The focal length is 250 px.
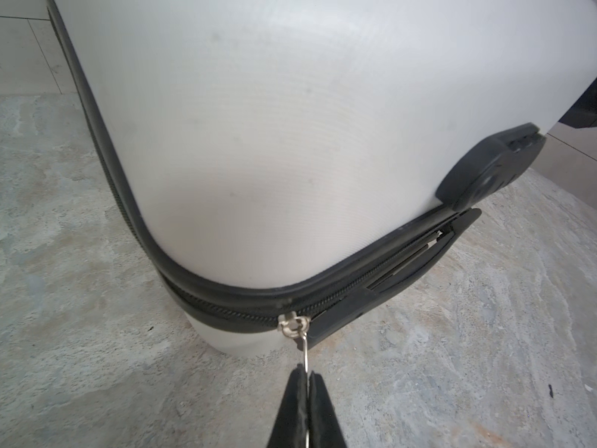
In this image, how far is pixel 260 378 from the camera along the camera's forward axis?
17.7 cm

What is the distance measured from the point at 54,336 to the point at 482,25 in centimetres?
27.0

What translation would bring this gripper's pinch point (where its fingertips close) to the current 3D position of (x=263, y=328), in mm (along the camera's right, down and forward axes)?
(-15, -15, 11)

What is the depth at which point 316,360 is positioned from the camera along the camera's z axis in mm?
192

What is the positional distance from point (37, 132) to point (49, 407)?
0.30 m

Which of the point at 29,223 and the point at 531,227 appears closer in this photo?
the point at 29,223

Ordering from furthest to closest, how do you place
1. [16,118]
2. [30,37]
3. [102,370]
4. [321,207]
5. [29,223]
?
1. [30,37]
2. [16,118]
3. [29,223]
4. [102,370]
5. [321,207]

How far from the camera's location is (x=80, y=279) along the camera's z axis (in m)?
0.20

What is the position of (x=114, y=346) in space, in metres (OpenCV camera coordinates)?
(-0.130, 0.081, 0.175)

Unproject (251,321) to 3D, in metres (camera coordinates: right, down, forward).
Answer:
(-0.018, 0.036, 0.096)

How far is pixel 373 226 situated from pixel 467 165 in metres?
0.04

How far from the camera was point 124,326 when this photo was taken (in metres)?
0.18

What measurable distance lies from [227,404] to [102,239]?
0.577 ft

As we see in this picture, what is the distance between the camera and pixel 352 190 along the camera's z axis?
6.9cm

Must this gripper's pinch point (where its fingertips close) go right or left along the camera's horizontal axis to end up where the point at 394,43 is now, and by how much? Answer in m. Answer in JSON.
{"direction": "right", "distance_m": 0.020}

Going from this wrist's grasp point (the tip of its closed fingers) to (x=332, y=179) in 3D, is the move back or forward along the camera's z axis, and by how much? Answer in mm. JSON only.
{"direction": "back", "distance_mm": 28}

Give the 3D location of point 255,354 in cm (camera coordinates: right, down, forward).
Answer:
(-3.0, 8.7, 17.4)

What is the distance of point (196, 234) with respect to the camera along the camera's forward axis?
0.225ft

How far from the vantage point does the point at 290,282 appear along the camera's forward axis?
0.09m

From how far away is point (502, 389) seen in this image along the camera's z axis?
205mm

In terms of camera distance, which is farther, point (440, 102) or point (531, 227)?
point (531, 227)

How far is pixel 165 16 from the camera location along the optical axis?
0.151 feet

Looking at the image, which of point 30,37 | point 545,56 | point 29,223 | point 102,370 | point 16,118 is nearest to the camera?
point 545,56

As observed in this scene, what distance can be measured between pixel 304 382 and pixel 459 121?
91 mm

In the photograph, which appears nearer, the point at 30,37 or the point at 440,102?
the point at 440,102

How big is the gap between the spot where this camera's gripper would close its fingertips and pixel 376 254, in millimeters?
56

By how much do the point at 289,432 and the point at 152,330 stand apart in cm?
16.8
